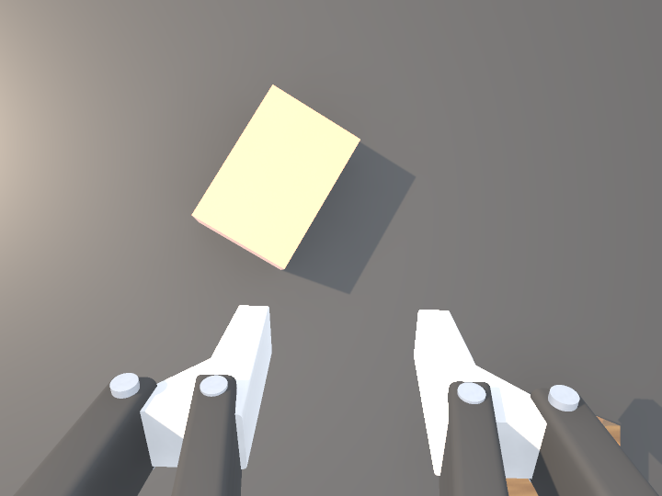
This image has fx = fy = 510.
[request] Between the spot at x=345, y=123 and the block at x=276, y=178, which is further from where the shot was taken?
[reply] the spot at x=345, y=123
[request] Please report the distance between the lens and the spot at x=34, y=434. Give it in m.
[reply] about 0.19 m
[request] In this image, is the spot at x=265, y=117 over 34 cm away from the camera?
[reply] no
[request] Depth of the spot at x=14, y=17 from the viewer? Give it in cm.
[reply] about 20 cm
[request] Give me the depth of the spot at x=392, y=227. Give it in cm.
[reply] about 22 cm
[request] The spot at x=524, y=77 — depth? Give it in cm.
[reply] about 23 cm
